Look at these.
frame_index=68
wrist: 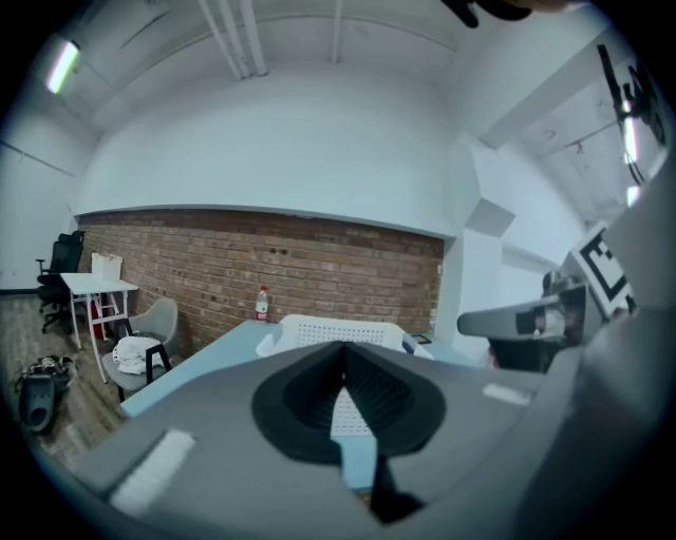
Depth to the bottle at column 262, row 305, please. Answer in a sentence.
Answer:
Along the camera's viewing axis, the bottle at column 262, row 305 is 82.8 cm out.
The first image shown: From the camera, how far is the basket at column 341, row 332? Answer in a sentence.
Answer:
Along the camera's viewing axis, the basket at column 341, row 332 is 49.2 cm out.
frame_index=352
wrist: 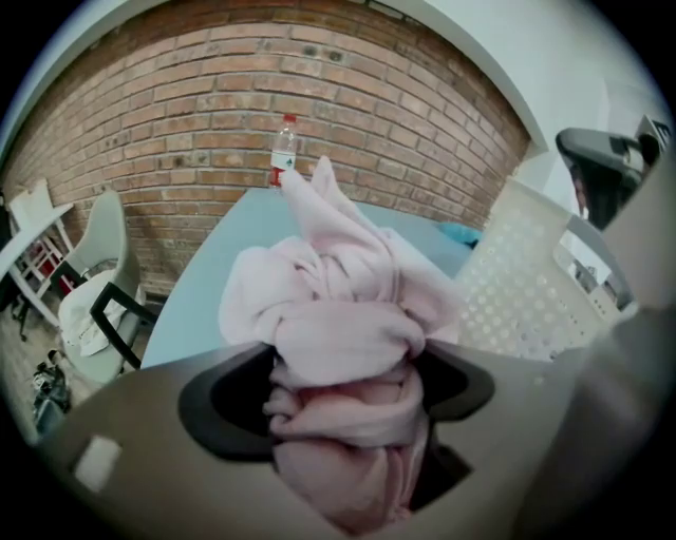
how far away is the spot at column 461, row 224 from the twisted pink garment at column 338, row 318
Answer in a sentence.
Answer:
In the real scene, the twisted pink garment at column 338, row 318 and the spot at column 461, row 224 are separated by 97.2 cm, point to point.
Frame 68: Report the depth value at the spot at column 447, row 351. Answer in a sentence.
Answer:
Along the camera's viewing axis, the spot at column 447, row 351 is 69.4 cm out.
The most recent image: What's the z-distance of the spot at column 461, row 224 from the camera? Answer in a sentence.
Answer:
The distance from the camera to the spot at column 461, row 224 is 73.0 cm.
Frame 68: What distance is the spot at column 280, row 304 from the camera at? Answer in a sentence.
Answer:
The distance between the lens and the spot at column 280, row 304 is 91.4 cm.
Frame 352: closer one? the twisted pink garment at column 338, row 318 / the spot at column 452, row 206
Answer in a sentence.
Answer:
For the twisted pink garment at column 338, row 318 versus the spot at column 452, row 206, closer to the camera is the twisted pink garment at column 338, row 318.
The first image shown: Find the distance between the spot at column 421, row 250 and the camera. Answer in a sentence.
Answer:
Relative to the camera, the spot at column 421, row 250 sits at a depth of 100.9 cm.
